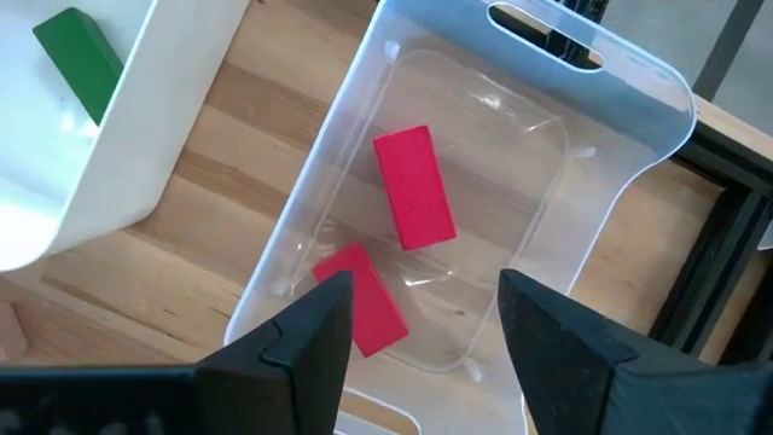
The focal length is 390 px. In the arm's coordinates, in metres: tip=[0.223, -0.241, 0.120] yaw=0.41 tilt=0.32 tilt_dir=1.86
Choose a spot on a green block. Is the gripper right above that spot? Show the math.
Green block: pixel (70, 36)
Going straight down, the gripper lands at: (407, 246)
Error right in the image ~ -0.172 m
Error up in the image ~ 0.108 m
Image right, in the arm's axes = (cos(yaw), sin(yaw)) = (cos(0.41), sin(0.41)) = (0.917, 0.399)
Image up, in the arm's axes = (-sin(yaw), cos(yaw)) = (-0.399, 0.917)
Move = error right * image right + error up * image up = -0.172 * (0.917, 0.399) + 0.108 * (-0.399, 0.917) = (-0.201, 0.030) m
Goal = tip + move = (0.223, -0.241) + (-0.201, 0.030) = (0.022, -0.211) m
Length of the move = sqrt((-0.201)**2 + 0.030**2) = 0.203 m
Lined up (within 0.02 m)? 0.203 >= 0.02, so no
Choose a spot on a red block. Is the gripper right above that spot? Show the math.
Red block: pixel (379, 322)
Going straight down, the gripper lands at: (407, 246)
Error right in the image ~ -0.015 m
Error up in the image ~ -0.045 m
Image right, in the arm's axes = (cos(yaw), sin(yaw)) = (cos(0.41), sin(0.41)) = (0.917, 0.399)
Image up, in the arm's axes = (-sin(yaw), cos(yaw)) = (-0.399, 0.917)
Move = error right * image right + error up * image up = -0.015 * (0.917, 0.399) + (-0.045) * (-0.399, 0.917) = (0.004, -0.047) m
Goal = tip + move = (0.223, -0.241) + (0.004, -0.047) = (0.227, -0.288) m
Length of the move = sqrt(0.004**2 + (-0.047)**2) = 0.047 m
Lined up (within 0.02 m)? 0.047 >= 0.02, so no
